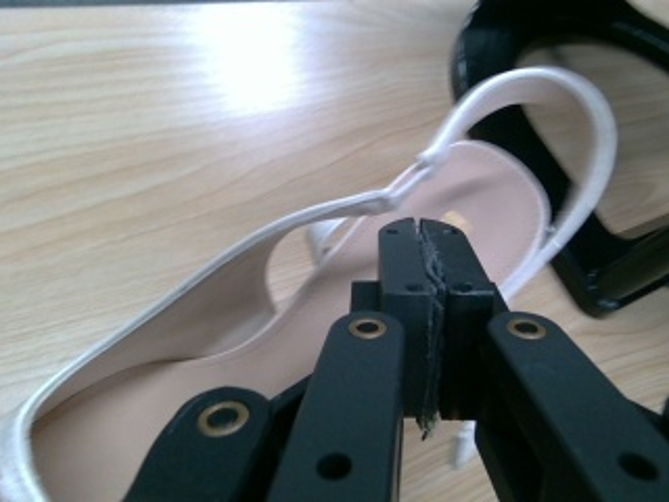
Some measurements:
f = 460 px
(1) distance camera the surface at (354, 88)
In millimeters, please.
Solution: Roughly 256 millimeters.
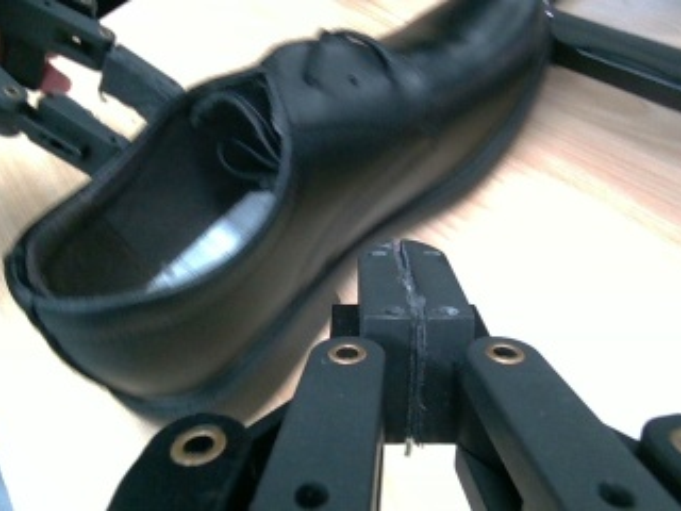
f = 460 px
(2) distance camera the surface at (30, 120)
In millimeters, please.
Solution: Roughly 180 millimeters.
